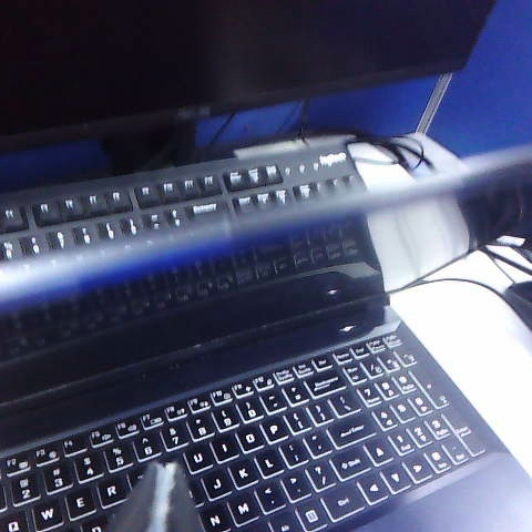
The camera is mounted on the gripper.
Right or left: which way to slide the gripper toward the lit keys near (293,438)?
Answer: My answer: right.
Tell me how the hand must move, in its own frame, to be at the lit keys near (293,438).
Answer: It's 61 mm to the right, 183 mm down and 175 mm forward in the gripper's frame.
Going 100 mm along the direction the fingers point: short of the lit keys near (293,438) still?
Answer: yes
